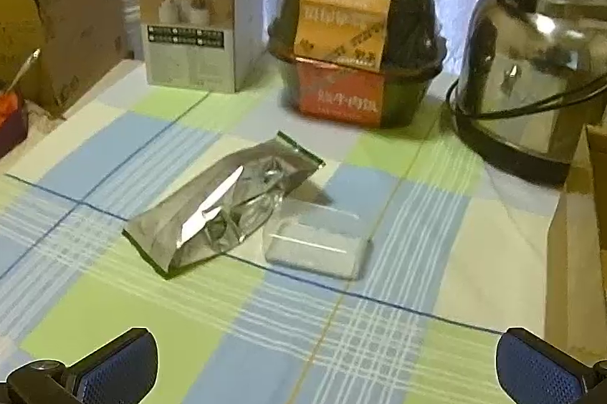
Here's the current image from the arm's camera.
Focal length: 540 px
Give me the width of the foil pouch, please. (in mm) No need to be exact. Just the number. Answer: 74
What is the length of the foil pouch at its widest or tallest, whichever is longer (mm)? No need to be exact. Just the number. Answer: 185
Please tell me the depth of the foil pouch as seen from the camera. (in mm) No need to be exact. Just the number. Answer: 467
